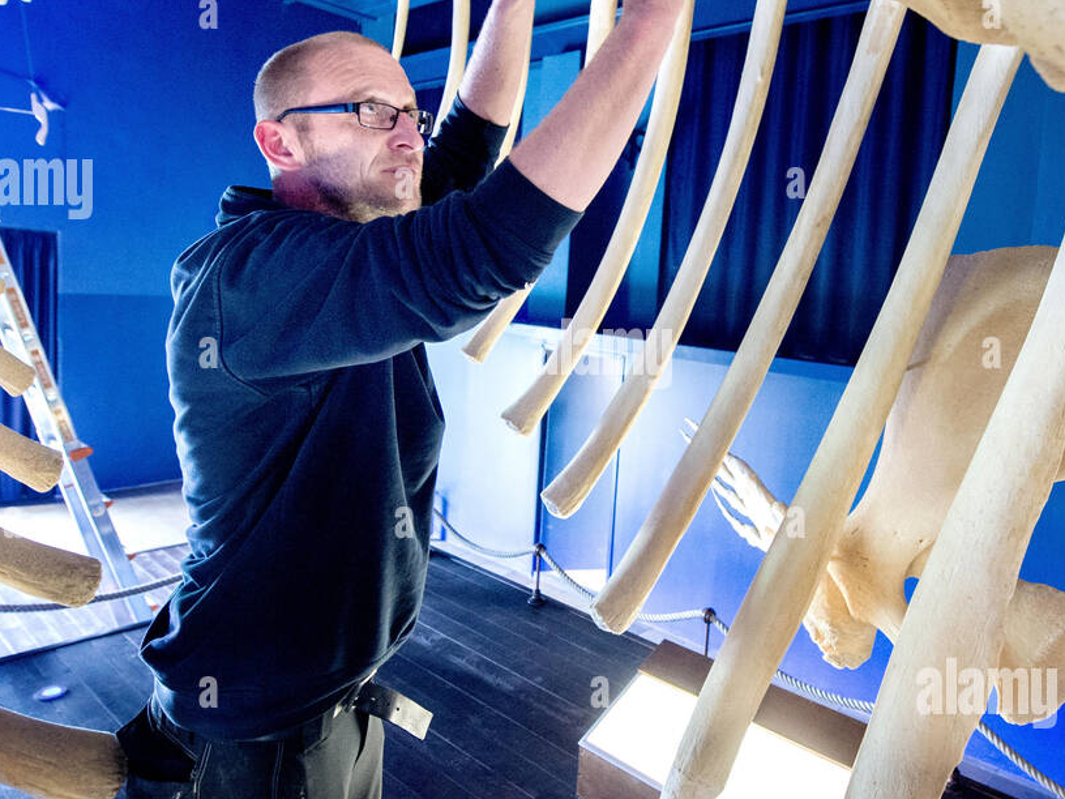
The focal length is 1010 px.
(1) The surface at (980,332) is how far from the camera (millimetres)? Reply in plain English.
Solution: Depth: 1032 mm.
(2) How far is the man at (349,419) from where the picture was taken (millimetres)? Reply in plain English.
Solution: Looks like 1190 mm.
(3) Tell me how far into the scene the eyeglasses at (371,114) sits, measured from the camera. Use millimetres. Reply in plain English.
Solution: Estimated at 1223 mm.
(4) When you look at this picture and think about how far things are from the camera, which would you say is nearer, the surface at (368,414) or the surface at (543,178)? Reply in plain English.
Solution: Going with the surface at (543,178).
(5) So how far away from us is the surface at (235,759) in this picture (millimetres)? Reply in plain English.
Solution: It's roughly 1174 mm from the lens.
